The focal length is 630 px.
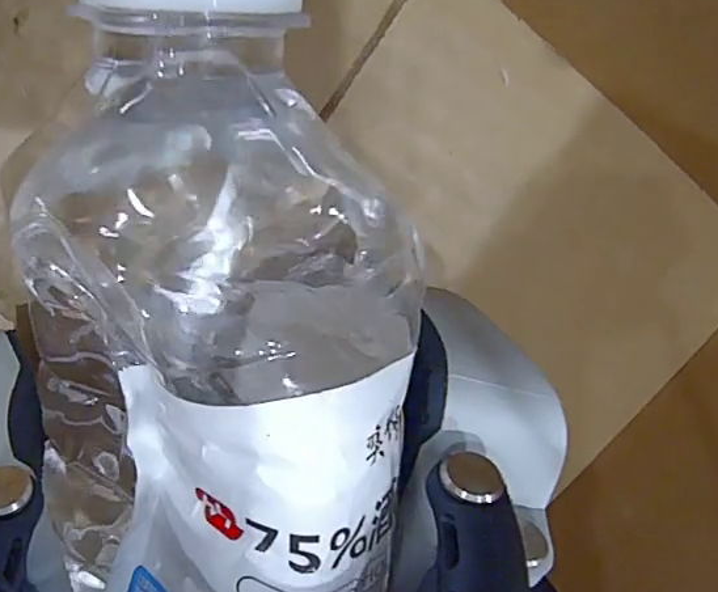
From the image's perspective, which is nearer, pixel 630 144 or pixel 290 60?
pixel 290 60

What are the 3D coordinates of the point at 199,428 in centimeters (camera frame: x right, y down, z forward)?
(-2.2, 1.8, 8.0)

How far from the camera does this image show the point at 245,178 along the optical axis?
0.080 metres

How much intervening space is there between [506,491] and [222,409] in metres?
0.040

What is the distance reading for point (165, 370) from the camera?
79mm

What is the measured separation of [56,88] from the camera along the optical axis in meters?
0.102

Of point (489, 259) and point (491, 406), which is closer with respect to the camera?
point (491, 406)

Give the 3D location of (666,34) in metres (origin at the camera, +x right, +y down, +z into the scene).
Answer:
(0.044, -0.038, 0.100)

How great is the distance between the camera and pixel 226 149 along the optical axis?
7.9 centimetres

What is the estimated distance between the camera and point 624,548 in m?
0.162

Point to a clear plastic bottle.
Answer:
(215,304)

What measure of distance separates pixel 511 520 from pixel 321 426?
0.090 feet

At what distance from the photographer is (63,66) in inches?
3.98

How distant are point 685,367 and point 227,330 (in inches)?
5.34

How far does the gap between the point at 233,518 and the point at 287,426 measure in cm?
1.5

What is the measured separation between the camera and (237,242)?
0.080 meters

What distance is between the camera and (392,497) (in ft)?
0.292

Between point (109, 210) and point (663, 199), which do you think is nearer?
point (109, 210)
